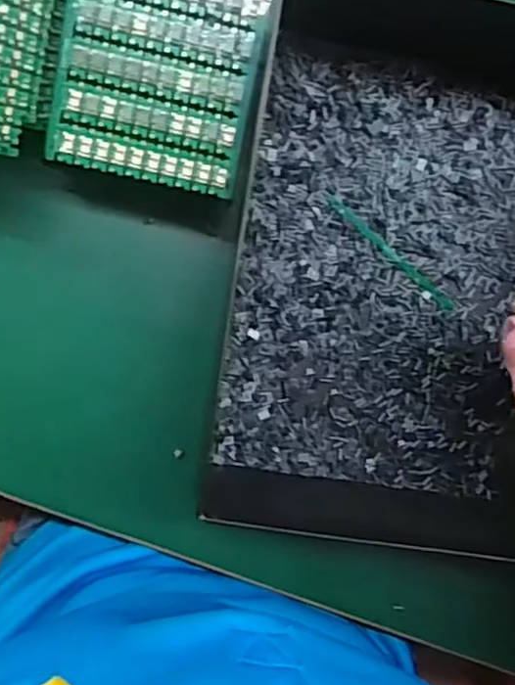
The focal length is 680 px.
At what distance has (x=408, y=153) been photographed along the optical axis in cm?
35.6

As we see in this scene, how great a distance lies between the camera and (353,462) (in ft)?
1.228

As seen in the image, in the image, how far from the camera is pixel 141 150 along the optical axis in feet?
0.996

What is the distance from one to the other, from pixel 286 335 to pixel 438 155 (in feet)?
0.399

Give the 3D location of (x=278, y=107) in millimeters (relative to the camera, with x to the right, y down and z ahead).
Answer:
(11, -117, 346)

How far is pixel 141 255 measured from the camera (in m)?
0.359

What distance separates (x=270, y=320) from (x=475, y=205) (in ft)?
0.406

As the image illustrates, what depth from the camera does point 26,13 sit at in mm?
282

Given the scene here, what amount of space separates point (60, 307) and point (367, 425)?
0.177 m

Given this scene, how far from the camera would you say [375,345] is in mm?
368

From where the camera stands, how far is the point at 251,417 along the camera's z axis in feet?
1.202

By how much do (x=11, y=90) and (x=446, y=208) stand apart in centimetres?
21.7

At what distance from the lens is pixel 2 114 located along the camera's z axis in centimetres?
28.2

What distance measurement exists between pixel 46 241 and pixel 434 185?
0.668 ft

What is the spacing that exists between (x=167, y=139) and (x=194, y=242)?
6.2 cm

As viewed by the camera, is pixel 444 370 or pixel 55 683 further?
pixel 444 370

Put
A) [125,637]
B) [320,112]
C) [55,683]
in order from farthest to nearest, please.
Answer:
[320,112], [125,637], [55,683]

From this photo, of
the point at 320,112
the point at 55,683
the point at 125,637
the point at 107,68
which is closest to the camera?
the point at 55,683

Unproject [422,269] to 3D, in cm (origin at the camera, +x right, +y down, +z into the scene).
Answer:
(8.8, -3.9, 36.4)

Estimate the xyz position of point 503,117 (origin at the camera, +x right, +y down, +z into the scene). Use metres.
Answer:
(0.127, -0.116, 0.357)

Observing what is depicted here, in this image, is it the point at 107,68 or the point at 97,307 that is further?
the point at 97,307

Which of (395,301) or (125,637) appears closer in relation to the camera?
(125,637)

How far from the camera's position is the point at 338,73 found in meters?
0.349
